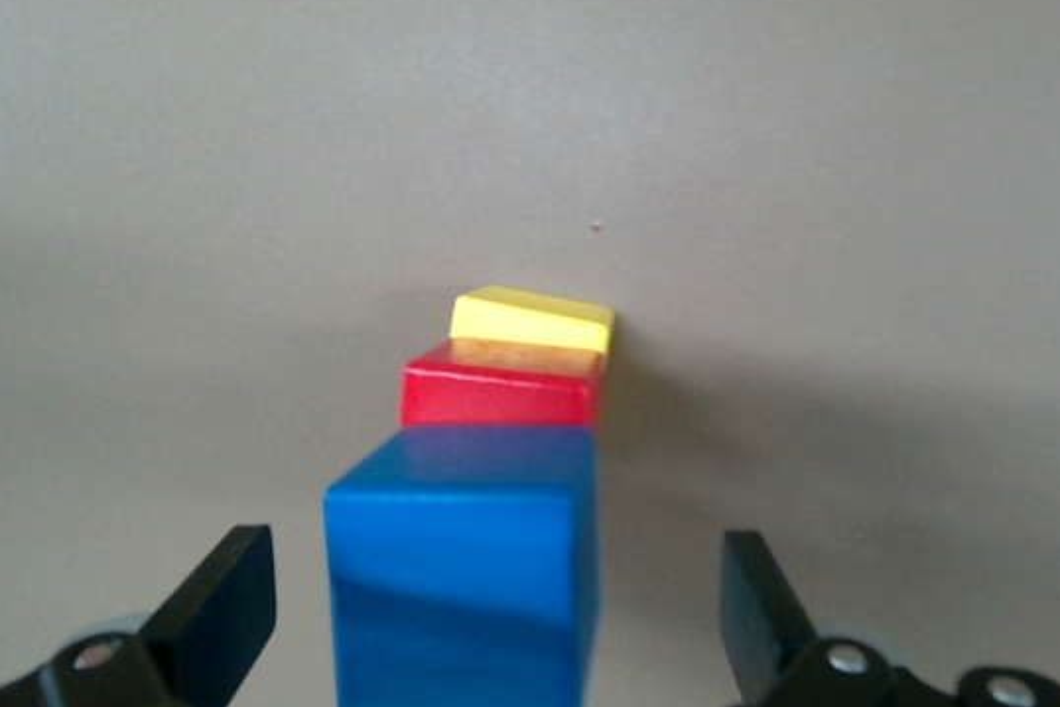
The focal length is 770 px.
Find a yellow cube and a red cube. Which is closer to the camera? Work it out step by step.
Yellow cube: pixel (530, 318), depth ≈ 24.4 cm
Red cube: pixel (497, 386), depth ≈ 19.0 cm
Depths: 19.0 < 24.4
Answer: red cube
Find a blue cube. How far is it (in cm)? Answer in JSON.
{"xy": [462, 601], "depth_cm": 13.5}
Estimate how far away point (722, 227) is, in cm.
27.9
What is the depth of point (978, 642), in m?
0.278
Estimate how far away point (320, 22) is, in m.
0.292
